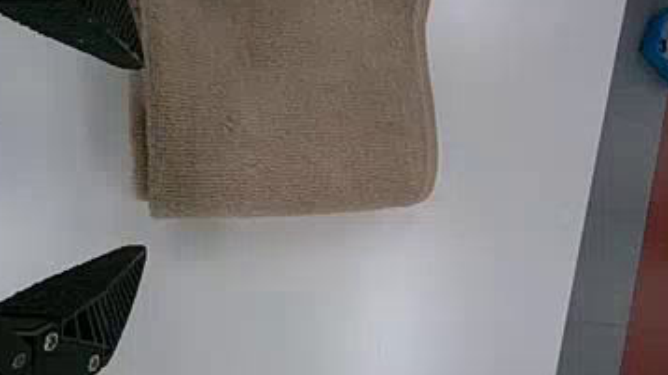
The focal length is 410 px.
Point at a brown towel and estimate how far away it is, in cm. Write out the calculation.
Position in the image: (282, 129)
Edge pixels: (140, 74), (428, 74)
Size in pixels = 428 − 140 = 288 px
True size ≈ 17.9 cm
Distance from the camera = focal length × true size / size in pixels = 410 × 17.9 / 288 = 25.5 cm
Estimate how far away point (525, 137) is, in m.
0.339
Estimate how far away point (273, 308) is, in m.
0.269
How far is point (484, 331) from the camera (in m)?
0.329
